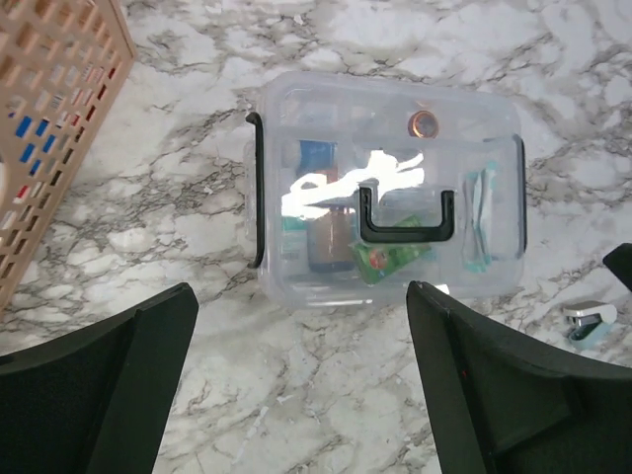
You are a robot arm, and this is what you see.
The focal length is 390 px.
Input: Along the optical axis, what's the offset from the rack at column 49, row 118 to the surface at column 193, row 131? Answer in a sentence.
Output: The front-to-back separation from the rack at column 49, row 118 back to the surface at column 193, row 131 is 4.2 in.
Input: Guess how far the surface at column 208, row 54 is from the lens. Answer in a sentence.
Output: The distance from the camera to the surface at column 208, row 54 is 14.9 in.
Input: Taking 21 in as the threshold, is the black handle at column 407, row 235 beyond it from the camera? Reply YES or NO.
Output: NO
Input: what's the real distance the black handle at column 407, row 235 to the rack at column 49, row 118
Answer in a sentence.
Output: A straight line from the black handle at column 407, row 235 to the rack at column 49, row 118 would be 10.4 in long.
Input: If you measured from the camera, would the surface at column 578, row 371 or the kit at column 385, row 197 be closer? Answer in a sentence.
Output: Between the surface at column 578, row 371 and the kit at column 385, row 197, the one closer to the camera is the surface at column 578, row 371.
